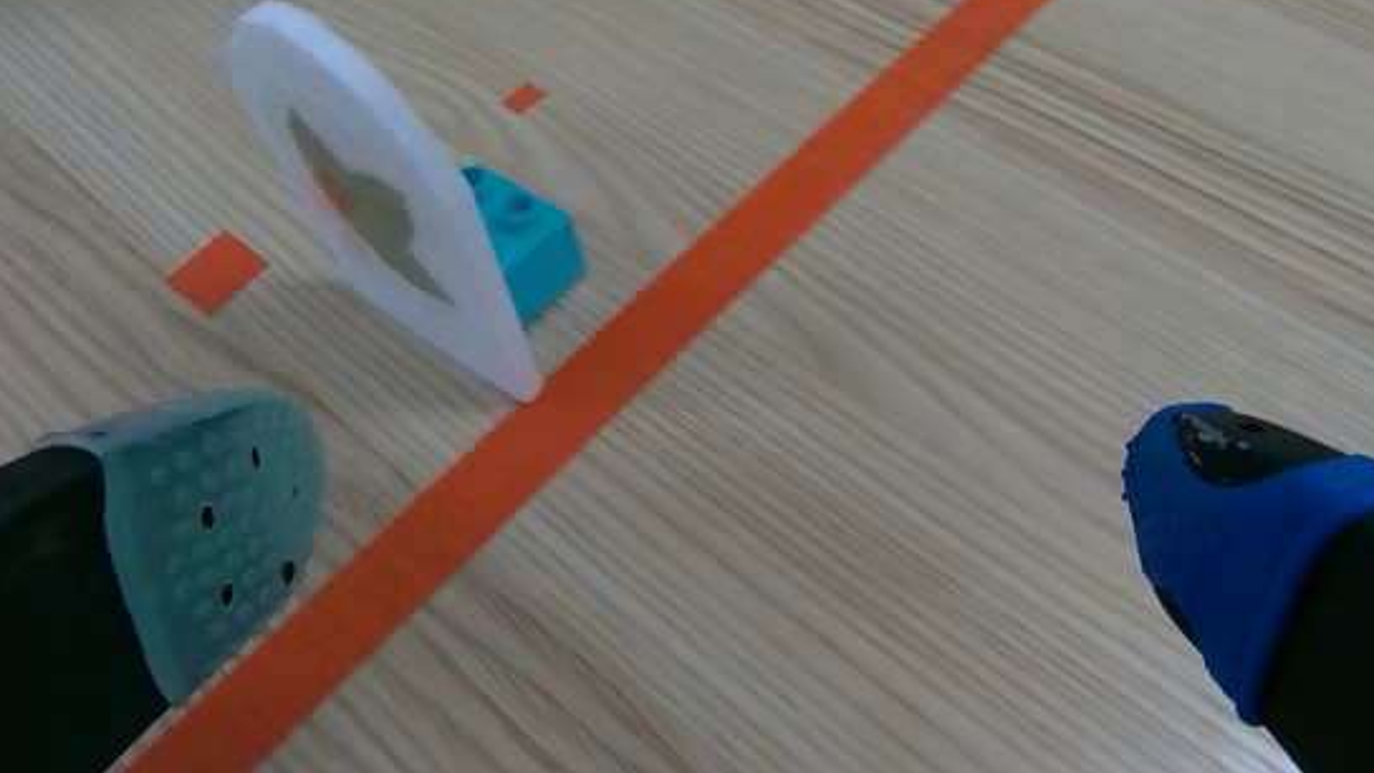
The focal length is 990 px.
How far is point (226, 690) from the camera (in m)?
0.19
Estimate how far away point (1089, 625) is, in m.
0.19
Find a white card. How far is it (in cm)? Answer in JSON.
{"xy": [380, 185], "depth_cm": 18.0}
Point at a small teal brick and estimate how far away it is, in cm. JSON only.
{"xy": [536, 253], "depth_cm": 22.1}
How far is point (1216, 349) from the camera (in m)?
0.22
